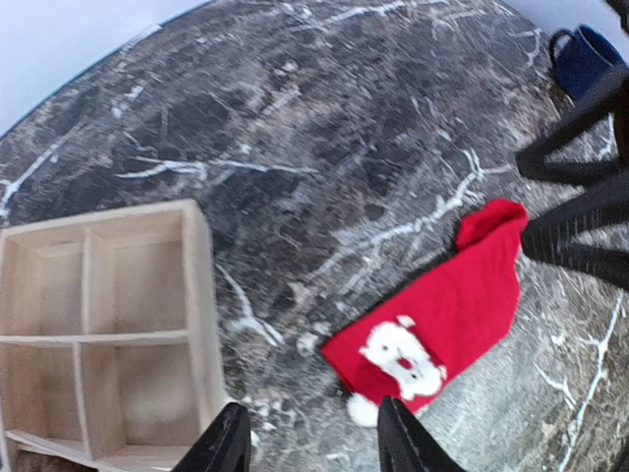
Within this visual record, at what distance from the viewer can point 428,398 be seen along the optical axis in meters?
0.202

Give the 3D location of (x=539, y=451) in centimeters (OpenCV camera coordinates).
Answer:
(19.5, 18.0, 19.6)

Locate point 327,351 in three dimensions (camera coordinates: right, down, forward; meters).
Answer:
(0.014, 0.076, 0.216)

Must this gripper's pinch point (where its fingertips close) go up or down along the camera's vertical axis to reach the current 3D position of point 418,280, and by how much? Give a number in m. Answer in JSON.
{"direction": "up", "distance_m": 0.021}

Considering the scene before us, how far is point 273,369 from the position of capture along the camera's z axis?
21.4 centimetres

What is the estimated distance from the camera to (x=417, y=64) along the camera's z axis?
324 mm

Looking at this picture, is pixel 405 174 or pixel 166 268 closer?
pixel 166 268

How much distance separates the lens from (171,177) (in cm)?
25.7

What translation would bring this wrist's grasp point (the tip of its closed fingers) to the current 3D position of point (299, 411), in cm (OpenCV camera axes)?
(-0.7, 6.4, 11.5)

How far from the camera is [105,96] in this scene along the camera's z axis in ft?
0.935

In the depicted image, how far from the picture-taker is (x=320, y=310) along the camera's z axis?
230mm

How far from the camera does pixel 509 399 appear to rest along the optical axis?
0.212m

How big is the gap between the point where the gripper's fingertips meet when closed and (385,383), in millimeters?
127

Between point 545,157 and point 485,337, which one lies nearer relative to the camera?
point 545,157

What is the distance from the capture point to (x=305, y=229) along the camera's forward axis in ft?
0.819

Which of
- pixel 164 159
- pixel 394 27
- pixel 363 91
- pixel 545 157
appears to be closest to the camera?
pixel 545 157

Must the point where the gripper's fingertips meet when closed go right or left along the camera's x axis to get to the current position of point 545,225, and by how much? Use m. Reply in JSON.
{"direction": "right", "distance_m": 0.083}

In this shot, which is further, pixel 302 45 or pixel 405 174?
pixel 302 45

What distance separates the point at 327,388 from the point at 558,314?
0.215 meters

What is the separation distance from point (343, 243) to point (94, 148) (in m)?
0.239

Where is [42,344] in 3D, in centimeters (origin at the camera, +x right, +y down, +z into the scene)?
(-17.8, 7.2, 17.2)

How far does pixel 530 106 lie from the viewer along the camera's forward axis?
0.323 m

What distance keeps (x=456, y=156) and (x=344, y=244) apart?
140mm

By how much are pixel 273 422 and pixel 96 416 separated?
0.378 ft

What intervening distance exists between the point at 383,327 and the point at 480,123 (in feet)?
0.760

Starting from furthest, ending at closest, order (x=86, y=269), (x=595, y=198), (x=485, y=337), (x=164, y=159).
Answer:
(x=164, y=159)
(x=485, y=337)
(x=86, y=269)
(x=595, y=198)

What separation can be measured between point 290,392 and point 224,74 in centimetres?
28.7
